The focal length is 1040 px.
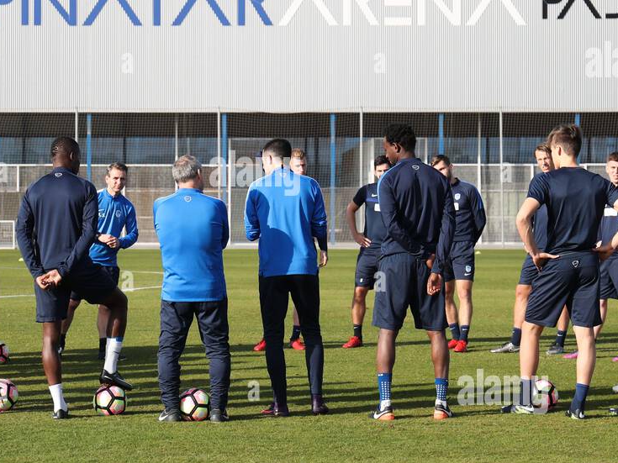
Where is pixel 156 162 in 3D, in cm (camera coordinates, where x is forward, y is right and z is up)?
(3757, -554, 251)

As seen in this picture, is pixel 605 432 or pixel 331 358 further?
pixel 331 358

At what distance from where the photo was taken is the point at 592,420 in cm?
824

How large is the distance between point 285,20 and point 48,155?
9.84m

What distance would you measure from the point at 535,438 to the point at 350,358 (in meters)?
4.21

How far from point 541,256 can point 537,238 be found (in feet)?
11.5

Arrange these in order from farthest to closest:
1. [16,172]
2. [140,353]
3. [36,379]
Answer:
1. [16,172]
2. [140,353]
3. [36,379]

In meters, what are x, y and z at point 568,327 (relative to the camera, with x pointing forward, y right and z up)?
(14.15, 3.47, -1.28)

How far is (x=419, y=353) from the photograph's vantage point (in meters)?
12.0

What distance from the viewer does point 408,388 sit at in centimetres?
965

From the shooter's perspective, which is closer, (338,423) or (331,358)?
(338,423)

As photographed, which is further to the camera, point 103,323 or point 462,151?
point 462,151

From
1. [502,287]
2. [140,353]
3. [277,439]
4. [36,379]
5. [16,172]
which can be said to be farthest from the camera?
[16,172]

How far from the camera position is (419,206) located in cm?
811

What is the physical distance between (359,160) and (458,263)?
22089 mm

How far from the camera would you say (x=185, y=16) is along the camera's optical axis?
118 feet

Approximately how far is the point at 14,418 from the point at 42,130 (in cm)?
3062

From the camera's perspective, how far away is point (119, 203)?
1053cm

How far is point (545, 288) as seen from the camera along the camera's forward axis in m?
8.13

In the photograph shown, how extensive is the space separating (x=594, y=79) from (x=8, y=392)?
103ft

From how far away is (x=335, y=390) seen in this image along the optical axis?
956 centimetres

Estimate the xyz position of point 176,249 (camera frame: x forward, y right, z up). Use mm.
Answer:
(7950, -1015, -142)

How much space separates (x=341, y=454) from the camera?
274 inches
